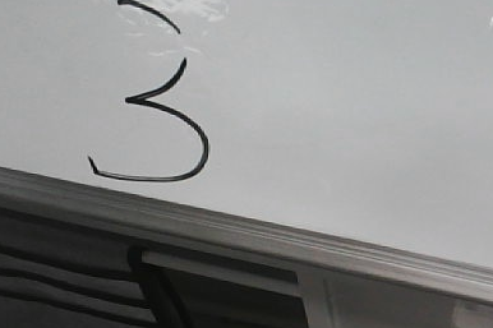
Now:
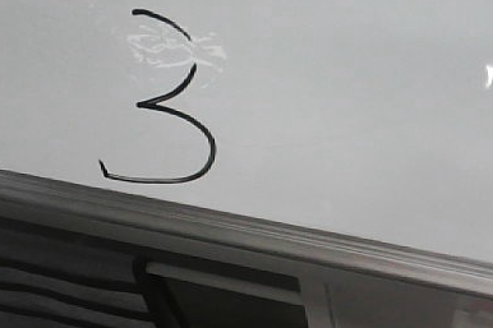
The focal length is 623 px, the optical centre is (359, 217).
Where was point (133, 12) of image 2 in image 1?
[118, 1]
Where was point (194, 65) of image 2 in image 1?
[184, 59]
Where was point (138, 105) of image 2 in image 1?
[127, 100]
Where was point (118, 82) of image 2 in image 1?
[105, 76]
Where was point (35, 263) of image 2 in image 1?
[28, 251]
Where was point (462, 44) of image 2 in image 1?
[465, 42]
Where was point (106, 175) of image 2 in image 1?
[96, 172]
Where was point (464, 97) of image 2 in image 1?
[466, 98]
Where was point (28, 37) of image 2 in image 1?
[10, 28]
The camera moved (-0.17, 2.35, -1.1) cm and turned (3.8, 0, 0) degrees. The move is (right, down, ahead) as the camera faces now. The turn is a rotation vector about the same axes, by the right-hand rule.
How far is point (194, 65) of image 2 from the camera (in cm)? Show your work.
Same point in image 1: (184, 59)
Lens distortion: small
Without the rotation = (184, 59) rotated by (-3.8, 0, 0) degrees = (187, 102)
Shift in y = 102 − 65 = 37 px
Pixels from centre = 102 − 217 = -115 px
Depth = (focal length × move down − pixels from centre × move ahead) ÷ shift = (623 × 2.35 − (-115) × (-1.1)) ÷ 37 = (1464.05 − 126.5) ÷ 37 = 1337.55 ÷ 37 = 36.1 cm
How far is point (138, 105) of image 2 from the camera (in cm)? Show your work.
Same point in image 1: (127, 100)
Lens distortion: small
Without the rotation = (127, 100) rotated by (-3.8, 0, 0) degrees = (129, 142)
Shift in y = 142 − 105 = 37 px
Pixels from centre = 142 − 217 = -75 px
Depth = (focal length × move down − pixels from centre × move ahead) ÷ shift = (623 × 2.35 − (-75) × (-1.1)) ÷ 37 = (1464.05 − 82.5) ÷ 37 = 1381.55 ÷ 37 = 37.3 cm
